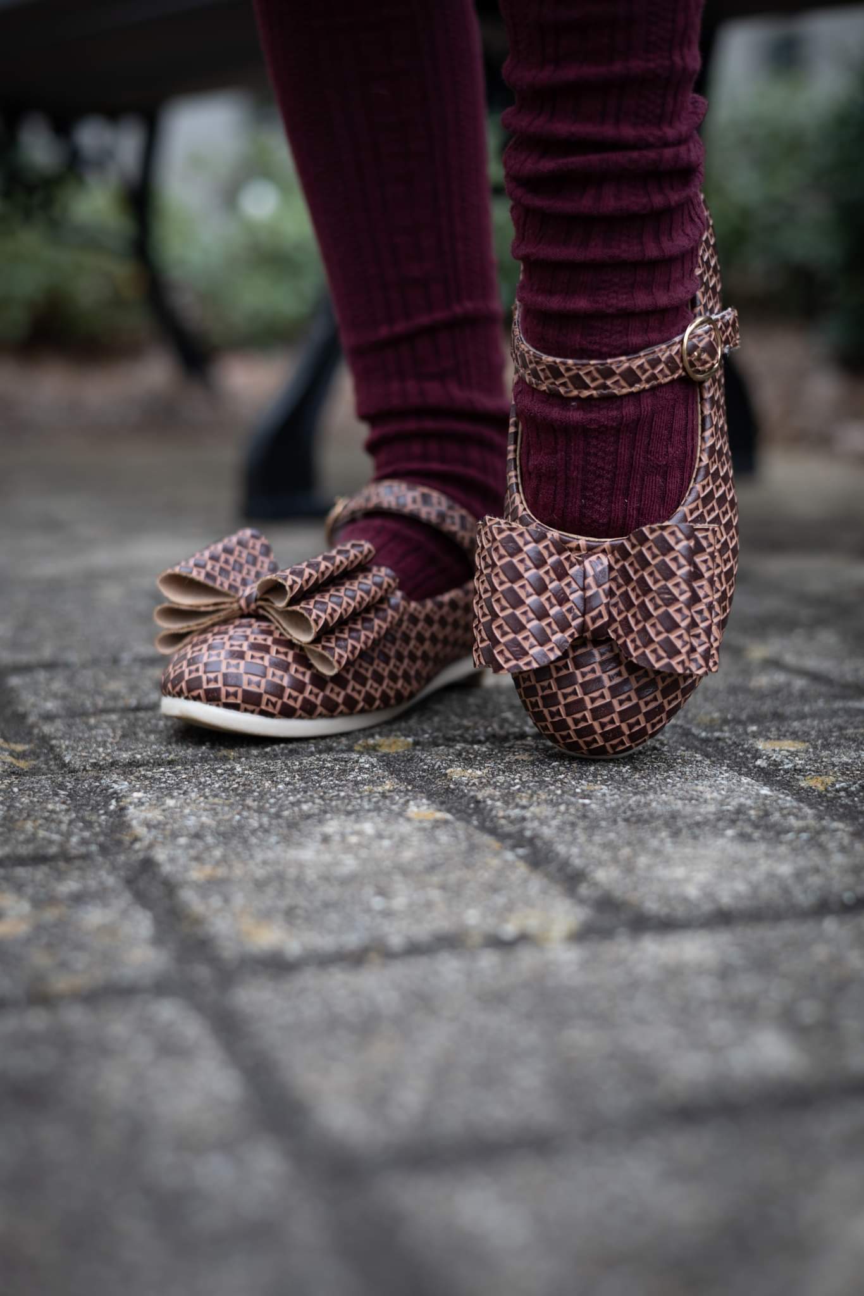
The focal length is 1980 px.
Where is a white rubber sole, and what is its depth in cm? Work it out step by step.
Location: (300, 724)
Edges: (165, 714), (481, 672)
Size in pixels = √((481 - 165)² + (714 - 672)²) = 319 px
Real size ≈ 9.8 cm
Distance from the camera = focal length · real size / size in pixels = 1980 · 9.8 / 319 = 60.8 cm
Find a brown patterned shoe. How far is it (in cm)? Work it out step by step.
Location: (626, 586)
Edges: (568, 749), (708, 217)
Size in pixels = √((708 - 568)² + (749 - 217)²) = 550 px
Real size ≈ 16.1 cm
Distance from the camera = focal length · real size / size in pixels = 1980 · 16.1 / 550 = 58.0 cm
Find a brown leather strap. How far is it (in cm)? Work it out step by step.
Location: (630, 367)
Edges: (518, 374), (736, 346)
Size in pixels = √((736 - 518)² + (374 - 346)²) = 220 px
Real size ≈ 6.4 cm
Distance from the camera = focal length · real size / size in pixels = 1980 · 6.4 / 220 = 57.6 cm
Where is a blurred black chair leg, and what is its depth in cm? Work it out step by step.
Location: (150, 267)
Edges: (143, 117), (190, 376)
Size in pixels = √((190 - 143)² + (376 - 117)²) = 263 px
Real size ≈ 27.6 cm
Distance from the camera = focal length · real size / size in pixels = 1980 · 27.6 / 263 = 207.8 cm
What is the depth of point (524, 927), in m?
0.48
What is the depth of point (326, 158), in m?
0.69
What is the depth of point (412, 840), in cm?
52.4
